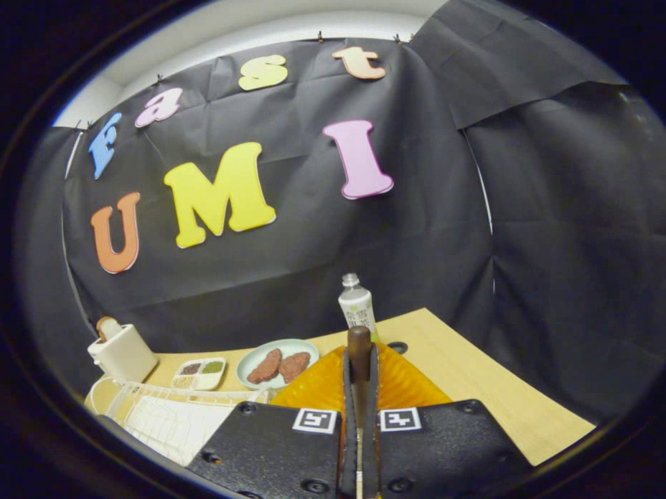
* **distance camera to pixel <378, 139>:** 686 millimeters.
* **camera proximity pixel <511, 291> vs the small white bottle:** The small white bottle.
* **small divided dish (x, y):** <199, 373>
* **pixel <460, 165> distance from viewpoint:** 697 millimeters.
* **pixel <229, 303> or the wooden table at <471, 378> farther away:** Pixel <229, 303>.
